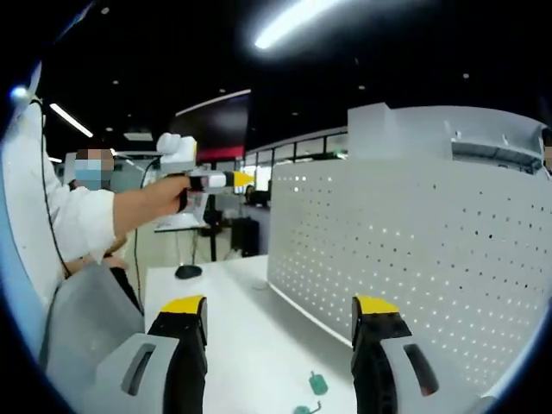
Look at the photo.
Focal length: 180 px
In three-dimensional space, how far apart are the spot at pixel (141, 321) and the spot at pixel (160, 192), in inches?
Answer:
12.0
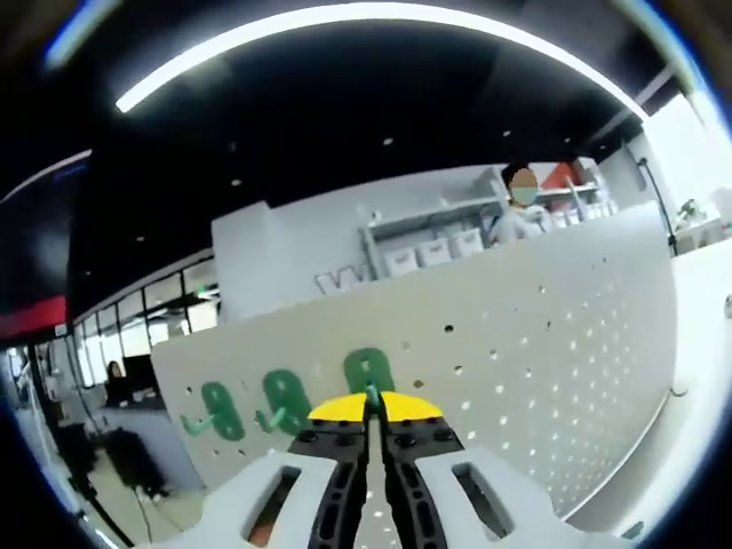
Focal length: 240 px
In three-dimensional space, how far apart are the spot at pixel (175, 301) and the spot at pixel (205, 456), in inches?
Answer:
159.0
